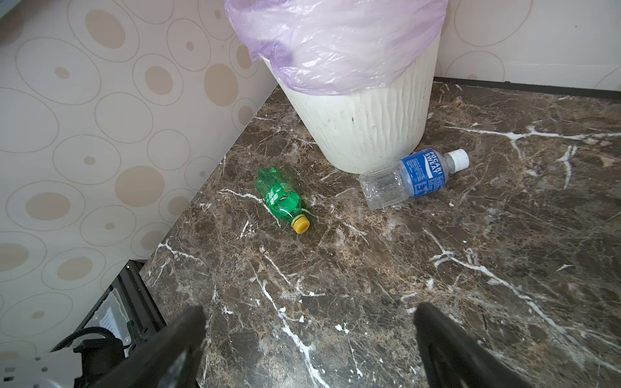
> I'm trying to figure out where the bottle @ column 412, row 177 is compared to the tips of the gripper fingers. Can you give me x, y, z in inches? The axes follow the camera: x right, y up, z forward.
[6.1, 2.8, 9.2]
